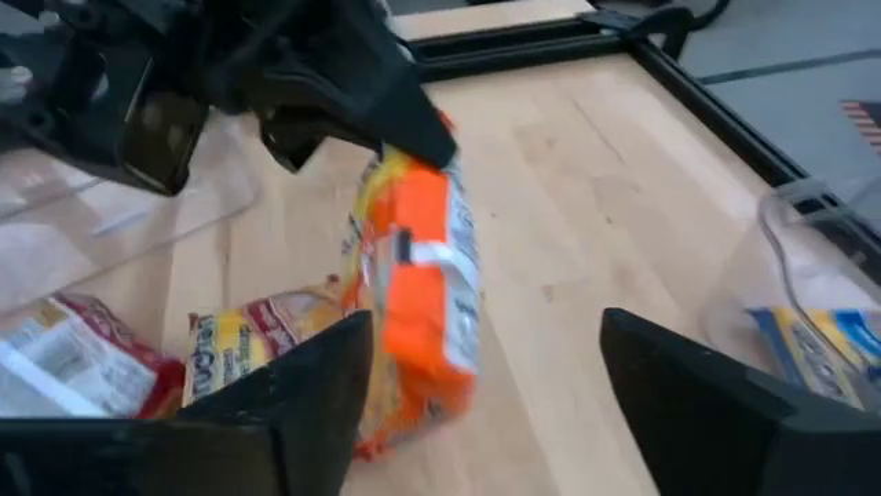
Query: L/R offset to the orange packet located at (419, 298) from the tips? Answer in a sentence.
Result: Measured sideways from the fingers, the position of the orange packet located at (419, 298) is 1.8 cm left.
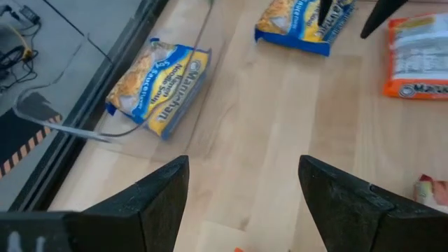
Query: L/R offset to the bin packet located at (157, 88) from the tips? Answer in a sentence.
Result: Measured sideways from the fingers, the position of the bin packet located at (157, 88) is 9.8 cm left.
